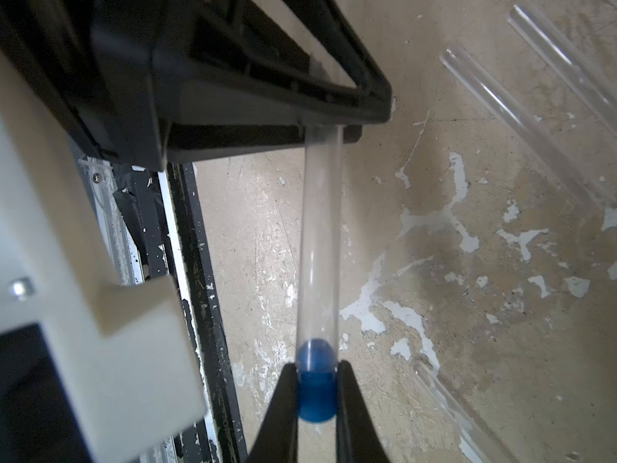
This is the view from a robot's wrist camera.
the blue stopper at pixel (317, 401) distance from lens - 8 centimetres
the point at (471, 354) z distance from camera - 19 centimetres
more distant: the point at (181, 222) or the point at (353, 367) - the point at (181, 222)
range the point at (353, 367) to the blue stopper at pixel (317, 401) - 15 centimetres
